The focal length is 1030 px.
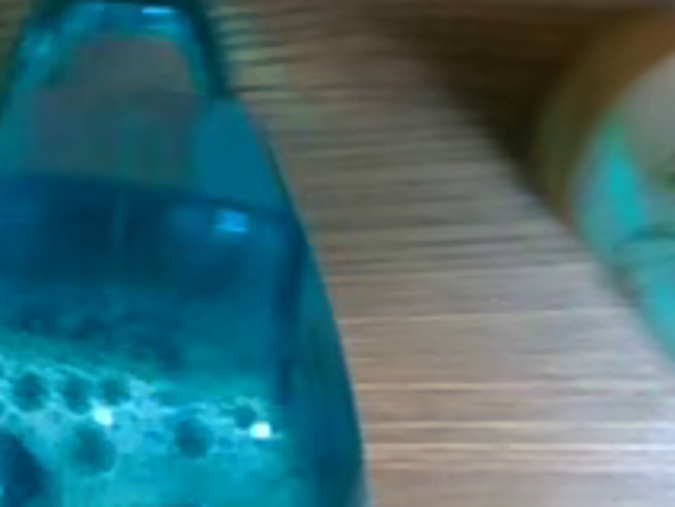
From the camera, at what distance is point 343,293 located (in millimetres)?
201

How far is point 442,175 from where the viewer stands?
194mm

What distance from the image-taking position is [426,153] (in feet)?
0.629

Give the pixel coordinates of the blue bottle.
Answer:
[87,378]

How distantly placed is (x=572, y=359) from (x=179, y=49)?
9.8 cm

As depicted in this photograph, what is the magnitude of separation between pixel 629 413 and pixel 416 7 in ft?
0.301

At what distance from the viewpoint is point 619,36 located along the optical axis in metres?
0.184

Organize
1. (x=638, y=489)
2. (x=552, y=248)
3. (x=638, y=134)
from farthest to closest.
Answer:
(x=638, y=489) > (x=552, y=248) > (x=638, y=134)

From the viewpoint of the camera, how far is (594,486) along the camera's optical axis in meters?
0.226

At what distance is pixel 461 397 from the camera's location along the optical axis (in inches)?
8.41

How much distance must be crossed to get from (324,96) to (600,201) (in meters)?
0.048

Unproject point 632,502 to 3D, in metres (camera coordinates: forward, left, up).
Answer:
(0.228, -0.056, -0.049)

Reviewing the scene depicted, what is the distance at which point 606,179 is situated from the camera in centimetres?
16.6

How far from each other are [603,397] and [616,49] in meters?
0.072

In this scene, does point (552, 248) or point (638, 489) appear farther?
point (638, 489)

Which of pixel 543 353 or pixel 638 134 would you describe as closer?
pixel 638 134

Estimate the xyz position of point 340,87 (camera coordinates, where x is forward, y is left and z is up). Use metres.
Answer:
(0.184, 0.000, 0.029)

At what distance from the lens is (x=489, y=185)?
0.643ft
